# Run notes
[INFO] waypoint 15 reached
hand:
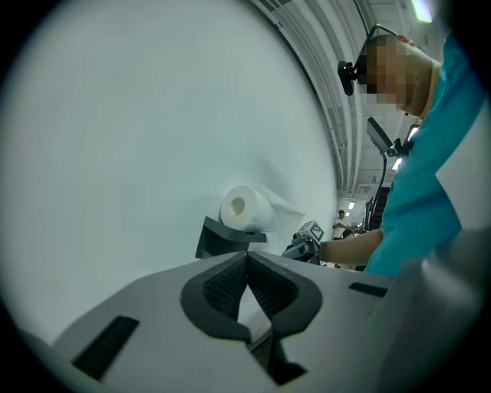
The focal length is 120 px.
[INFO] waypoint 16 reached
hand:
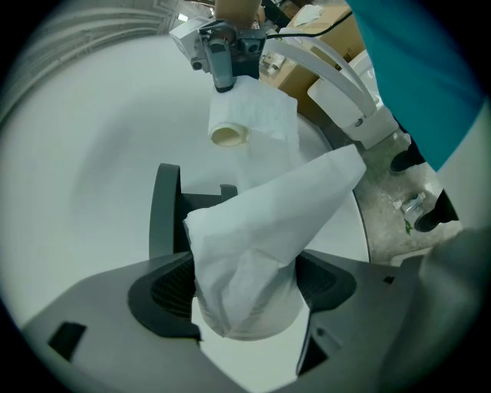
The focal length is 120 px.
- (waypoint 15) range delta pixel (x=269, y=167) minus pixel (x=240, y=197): 0.169 m
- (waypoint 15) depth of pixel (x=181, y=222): 0.204 m
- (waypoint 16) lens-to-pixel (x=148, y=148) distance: 0.196 m
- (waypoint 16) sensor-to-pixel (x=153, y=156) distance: 0.195 m
